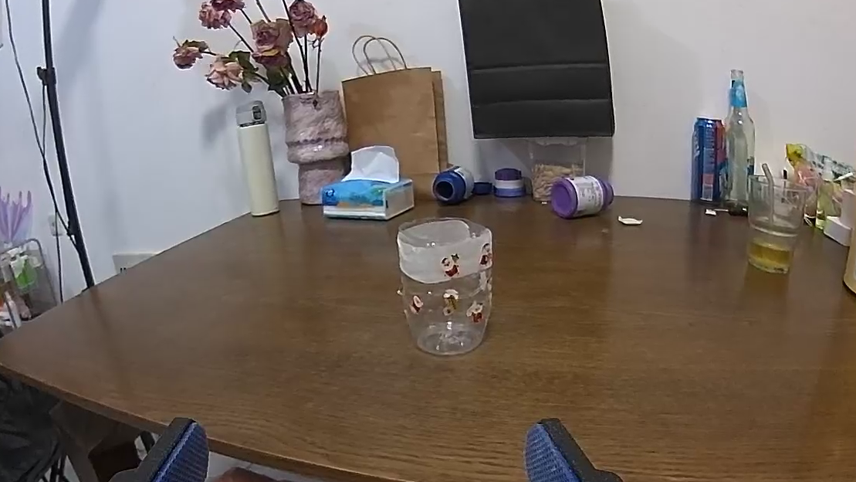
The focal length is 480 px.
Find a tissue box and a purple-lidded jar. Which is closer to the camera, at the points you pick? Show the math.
Tissue box: at (350, 198), depth ≈ 81.5 cm
Purple-lidded jar: at (576, 194), depth ≈ 66.8 cm
Depths: 66.8 < 81.5
Answer: purple-lidded jar
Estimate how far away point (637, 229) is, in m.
0.618
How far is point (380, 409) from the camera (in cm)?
30.9
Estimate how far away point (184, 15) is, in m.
1.059
